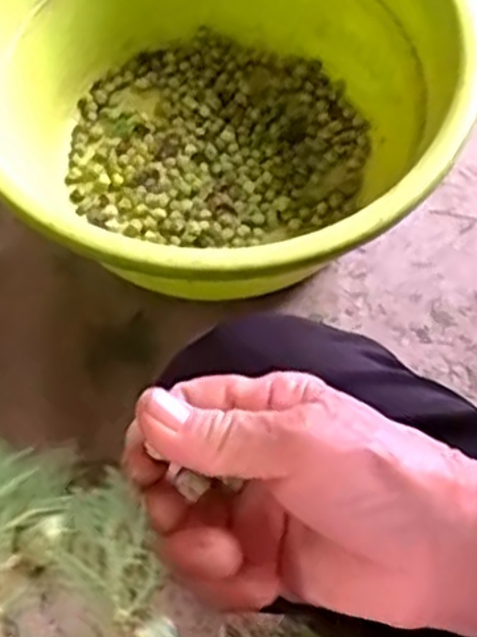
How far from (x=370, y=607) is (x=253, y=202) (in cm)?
64.4

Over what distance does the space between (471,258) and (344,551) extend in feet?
2.106

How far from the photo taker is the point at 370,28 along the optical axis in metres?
0.872

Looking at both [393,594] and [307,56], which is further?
[307,56]

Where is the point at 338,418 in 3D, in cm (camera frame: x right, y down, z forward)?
(3.2, 3.2, 27.0)

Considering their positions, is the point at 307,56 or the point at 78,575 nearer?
the point at 78,575

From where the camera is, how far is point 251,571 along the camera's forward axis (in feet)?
0.952

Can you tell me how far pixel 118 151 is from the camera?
90.6 centimetres

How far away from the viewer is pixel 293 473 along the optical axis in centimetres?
26.1

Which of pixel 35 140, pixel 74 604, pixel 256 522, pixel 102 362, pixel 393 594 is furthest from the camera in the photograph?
pixel 35 140

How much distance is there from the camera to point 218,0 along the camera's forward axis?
98.6 cm

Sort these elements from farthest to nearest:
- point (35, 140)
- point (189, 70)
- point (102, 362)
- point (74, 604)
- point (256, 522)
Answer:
1. point (189, 70)
2. point (35, 140)
3. point (102, 362)
4. point (256, 522)
5. point (74, 604)

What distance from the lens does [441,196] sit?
2.922 feet

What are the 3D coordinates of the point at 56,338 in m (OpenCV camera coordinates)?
(-0.160, 0.018, 0.758)

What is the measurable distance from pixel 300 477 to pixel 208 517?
5.1 centimetres

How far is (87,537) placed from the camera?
257mm

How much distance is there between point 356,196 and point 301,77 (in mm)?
149

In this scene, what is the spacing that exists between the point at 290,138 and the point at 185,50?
0.155 metres

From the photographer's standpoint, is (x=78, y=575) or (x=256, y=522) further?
(x=256, y=522)

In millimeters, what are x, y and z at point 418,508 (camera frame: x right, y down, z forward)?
(54, 57, 255)

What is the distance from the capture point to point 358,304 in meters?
0.837

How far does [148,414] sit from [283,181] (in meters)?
0.642

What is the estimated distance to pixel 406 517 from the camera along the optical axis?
0.836 feet
